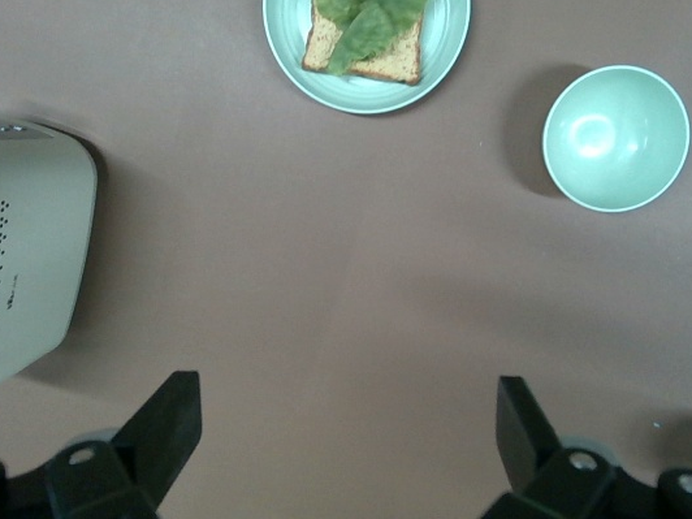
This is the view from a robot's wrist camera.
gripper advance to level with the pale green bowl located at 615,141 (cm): 35.3
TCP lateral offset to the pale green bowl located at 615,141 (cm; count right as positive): +24.6
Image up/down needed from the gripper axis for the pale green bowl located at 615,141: up
